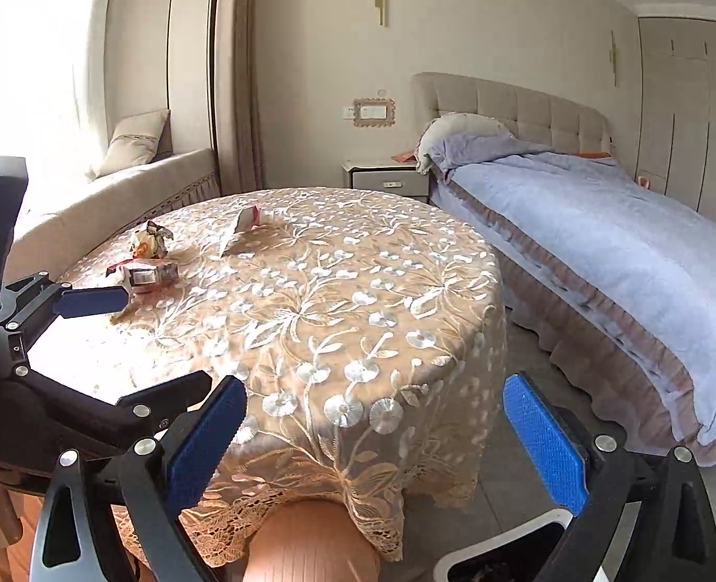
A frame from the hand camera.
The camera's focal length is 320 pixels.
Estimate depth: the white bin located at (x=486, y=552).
It's 0.269 m away.
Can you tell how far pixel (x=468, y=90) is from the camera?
Close to 1.760 m.
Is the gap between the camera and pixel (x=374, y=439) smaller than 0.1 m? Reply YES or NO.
NO.
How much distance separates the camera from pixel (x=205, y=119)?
That's 1.365 m.
